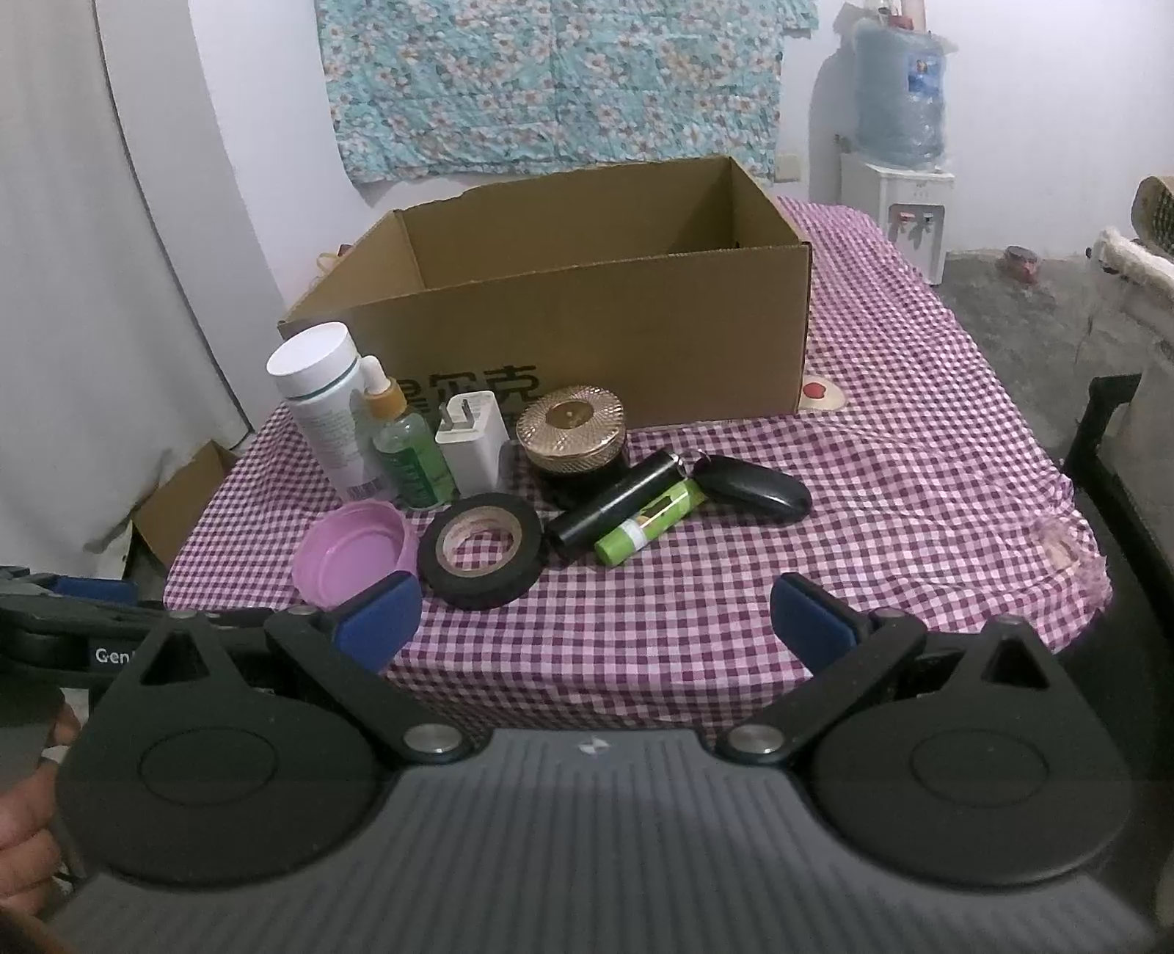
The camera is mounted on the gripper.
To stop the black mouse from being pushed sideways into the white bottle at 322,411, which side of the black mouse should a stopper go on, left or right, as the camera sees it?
Left.

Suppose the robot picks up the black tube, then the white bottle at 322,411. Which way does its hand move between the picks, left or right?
Left.

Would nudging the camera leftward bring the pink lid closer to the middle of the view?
Yes.

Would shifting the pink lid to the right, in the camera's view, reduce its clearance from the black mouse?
Yes.

